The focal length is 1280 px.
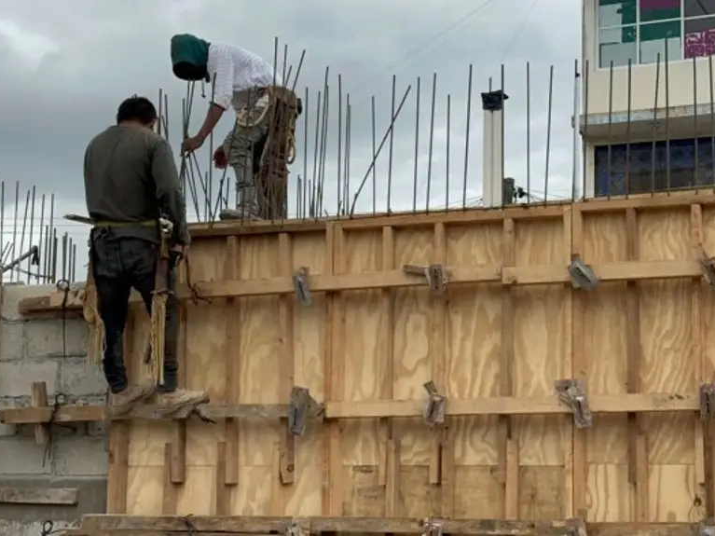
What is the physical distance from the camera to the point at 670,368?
7184 millimetres

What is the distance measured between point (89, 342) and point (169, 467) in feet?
3.12

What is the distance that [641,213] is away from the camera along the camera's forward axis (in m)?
7.34

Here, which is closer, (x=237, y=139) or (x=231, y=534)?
(x=231, y=534)

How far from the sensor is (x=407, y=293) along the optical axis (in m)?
7.74

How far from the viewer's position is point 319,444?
773cm

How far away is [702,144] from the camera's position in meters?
20.0

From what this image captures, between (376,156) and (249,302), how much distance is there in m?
1.24

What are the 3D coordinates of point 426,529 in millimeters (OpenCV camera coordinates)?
(387, 1471, 7170)

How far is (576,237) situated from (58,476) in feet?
12.3

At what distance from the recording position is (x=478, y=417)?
7.44 metres

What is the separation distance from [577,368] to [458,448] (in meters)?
0.84

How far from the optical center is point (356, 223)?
25.9ft

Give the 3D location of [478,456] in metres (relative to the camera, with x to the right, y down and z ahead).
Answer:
(0.71, 1.10, 7.44)

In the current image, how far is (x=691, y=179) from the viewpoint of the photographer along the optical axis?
1824cm

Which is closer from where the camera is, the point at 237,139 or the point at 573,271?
the point at 573,271

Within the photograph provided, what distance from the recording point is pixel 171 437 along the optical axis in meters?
8.06

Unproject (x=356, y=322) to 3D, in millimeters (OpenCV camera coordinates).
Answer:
(-6, 332, 7832)

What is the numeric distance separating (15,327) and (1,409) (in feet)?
1.86

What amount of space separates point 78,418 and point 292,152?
2424 mm
